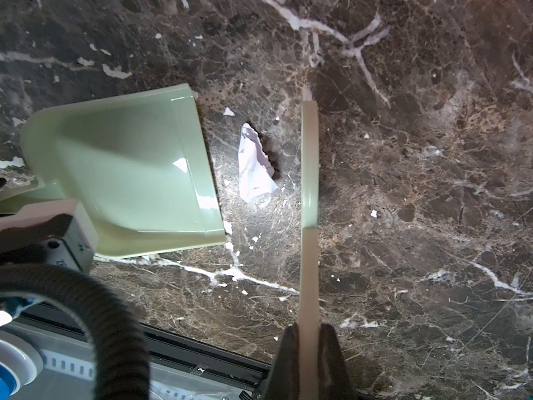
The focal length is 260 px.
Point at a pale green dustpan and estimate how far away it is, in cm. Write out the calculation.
Pixel: (116, 153)
Endpoints: (88, 101), (115, 257)
Apparent size = √((115 − 88)² + (257 − 101)²) = 158 px
True size ≈ 14.0 cm
Distance from the camera = focal length × true size / apparent size = 260 × 14.0 / 158 = 23.0 cm
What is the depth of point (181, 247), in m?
0.25
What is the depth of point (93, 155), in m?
0.22
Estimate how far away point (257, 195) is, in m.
0.23
